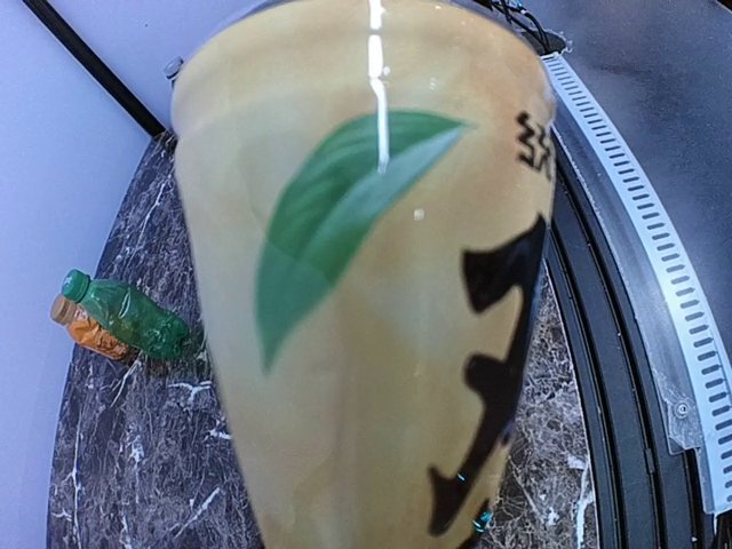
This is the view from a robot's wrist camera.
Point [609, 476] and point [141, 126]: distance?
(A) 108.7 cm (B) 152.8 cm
(A) 108.7 cm

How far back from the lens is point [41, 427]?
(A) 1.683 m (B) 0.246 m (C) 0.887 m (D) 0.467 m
(D) 0.467 m

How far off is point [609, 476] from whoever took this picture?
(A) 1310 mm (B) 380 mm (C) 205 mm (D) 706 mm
(C) 205 mm

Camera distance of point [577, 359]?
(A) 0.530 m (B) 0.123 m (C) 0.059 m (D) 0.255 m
(D) 0.255 m

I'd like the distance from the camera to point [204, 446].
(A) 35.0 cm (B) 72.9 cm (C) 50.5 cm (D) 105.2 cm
(A) 35.0 cm

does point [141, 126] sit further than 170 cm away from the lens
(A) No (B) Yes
(A) No

